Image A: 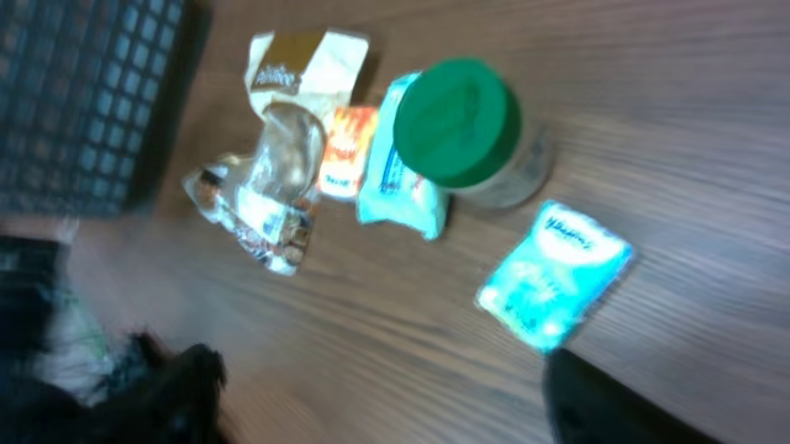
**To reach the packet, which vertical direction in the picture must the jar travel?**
down

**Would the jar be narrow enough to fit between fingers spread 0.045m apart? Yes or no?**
No.

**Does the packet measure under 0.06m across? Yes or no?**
Yes.

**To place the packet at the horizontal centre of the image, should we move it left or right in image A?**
left

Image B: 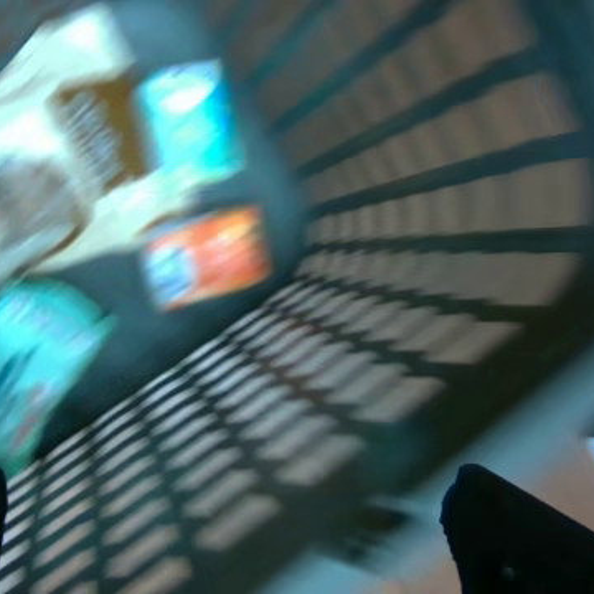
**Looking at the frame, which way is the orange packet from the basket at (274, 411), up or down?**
up

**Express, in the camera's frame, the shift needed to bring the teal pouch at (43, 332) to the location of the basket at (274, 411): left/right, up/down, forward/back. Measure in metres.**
0.135 right, 0.029 down and 0.096 back

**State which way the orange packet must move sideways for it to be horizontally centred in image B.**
right

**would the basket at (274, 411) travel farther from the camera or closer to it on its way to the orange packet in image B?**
farther

